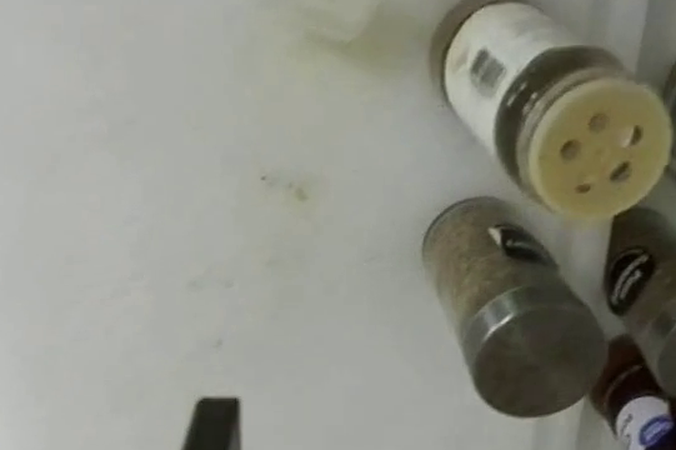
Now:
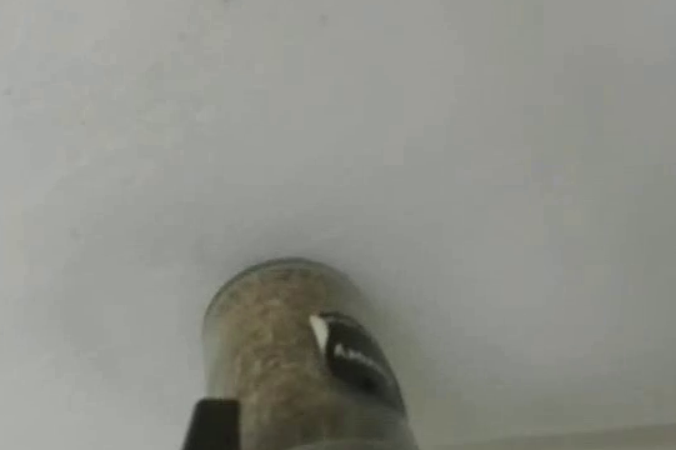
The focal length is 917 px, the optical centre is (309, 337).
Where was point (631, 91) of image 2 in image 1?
[441, 377]
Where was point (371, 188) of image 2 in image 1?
[299, 424]
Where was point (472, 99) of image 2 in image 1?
[352, 383]
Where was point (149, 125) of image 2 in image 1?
[178, 398]
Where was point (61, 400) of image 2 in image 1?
out of view
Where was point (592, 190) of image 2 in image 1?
[424, 423]
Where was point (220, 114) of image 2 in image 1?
[216, 392]
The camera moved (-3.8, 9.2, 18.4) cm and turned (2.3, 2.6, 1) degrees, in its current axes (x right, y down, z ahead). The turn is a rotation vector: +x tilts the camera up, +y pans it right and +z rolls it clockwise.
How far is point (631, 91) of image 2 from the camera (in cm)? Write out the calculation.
Match in image 1: (441, 377)
Lens distortion: small
Without the rotation = (441, 377) rotated by (-2.3, -2.6, -1) degrees = (400, 412)
Parallax in y = 412 - 91 = 321 px
Pixels from centre = 412 - 337 = 75 px
Depth = (focal length · move down - pixels from centre · move ahead) / parallax = (917 · 9.2 - 75 · 18.4) / 321 = (8436.4 - 1380) / 321 = 7056.4 / 321 = 22.0 cm
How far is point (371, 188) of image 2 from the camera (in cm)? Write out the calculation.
Match in image 1: (299, 424)
Lens distortion: small
Without the rotation = (299, 424) rotated by (-2.3, -2.6, -1) degrees = (259, 462)
Parallax in y = 462 - 188 = 274 px
Pixels from centre = 462 - 337 = 125 px
Depth = (focal length · move down - pixels from centre · move ahead) / parallax = (917 · 9.2 - 125 · 18.4) / 274 = (8436.4 - 2300) / 274 = 6136.4 / 274 = 22.4 cm
